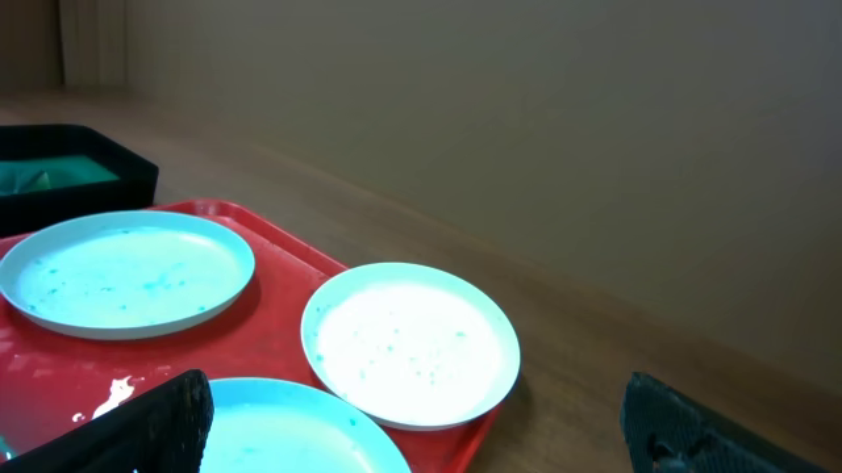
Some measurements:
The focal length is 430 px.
The tray at (x=62, y=372) lies roughly 11.8 inches from the fingertips.
